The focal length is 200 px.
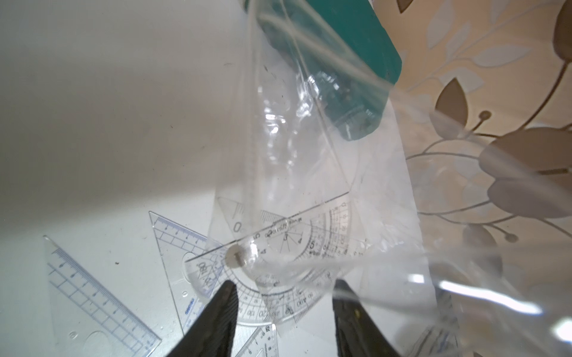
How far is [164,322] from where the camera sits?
0.173 m

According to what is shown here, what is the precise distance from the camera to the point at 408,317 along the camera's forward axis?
1.231 feet

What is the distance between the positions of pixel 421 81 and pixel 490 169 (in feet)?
0.734

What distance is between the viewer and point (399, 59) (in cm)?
35.6

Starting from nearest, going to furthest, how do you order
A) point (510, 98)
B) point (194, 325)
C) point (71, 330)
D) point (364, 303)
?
point (194, 325) → point (71, 330) → point (364, 303) → point (510, 98)

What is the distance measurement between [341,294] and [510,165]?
0.488 metres

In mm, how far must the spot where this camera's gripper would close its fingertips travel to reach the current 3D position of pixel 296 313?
184

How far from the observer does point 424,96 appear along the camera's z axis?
459 millimetres

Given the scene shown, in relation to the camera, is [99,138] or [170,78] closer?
[99,138]

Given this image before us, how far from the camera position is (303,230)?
252mm

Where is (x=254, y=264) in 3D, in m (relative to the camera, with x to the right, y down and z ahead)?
(-0.033, 0.088, 0.217)

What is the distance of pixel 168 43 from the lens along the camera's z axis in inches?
7.93

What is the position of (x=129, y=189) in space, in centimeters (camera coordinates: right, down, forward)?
(-13.4, 1.0, 17.1)

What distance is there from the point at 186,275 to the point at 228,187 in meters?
0.087

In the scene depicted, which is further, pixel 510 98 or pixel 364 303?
pixel 510 98

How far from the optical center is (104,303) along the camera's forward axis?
15.4cm

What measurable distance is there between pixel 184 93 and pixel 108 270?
0.530 feet

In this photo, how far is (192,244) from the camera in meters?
0.192

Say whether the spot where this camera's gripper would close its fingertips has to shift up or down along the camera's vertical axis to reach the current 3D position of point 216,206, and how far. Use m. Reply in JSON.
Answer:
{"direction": "up", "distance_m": 0.023}

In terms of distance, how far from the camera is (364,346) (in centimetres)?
6.1

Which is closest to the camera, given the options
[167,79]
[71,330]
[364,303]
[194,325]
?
[194,325]

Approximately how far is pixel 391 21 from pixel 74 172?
0.644 metres

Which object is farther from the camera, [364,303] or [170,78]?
[364,303]

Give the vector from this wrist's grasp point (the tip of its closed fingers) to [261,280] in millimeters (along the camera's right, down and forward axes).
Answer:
(-26, 56, 125)

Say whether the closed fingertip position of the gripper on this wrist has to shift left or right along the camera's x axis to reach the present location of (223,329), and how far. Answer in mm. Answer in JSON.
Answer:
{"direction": "left", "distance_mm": 24}

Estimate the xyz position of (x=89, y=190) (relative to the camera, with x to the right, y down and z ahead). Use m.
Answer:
(-0.155, 0.009, 0.157)

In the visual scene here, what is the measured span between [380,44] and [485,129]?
0.892 feet
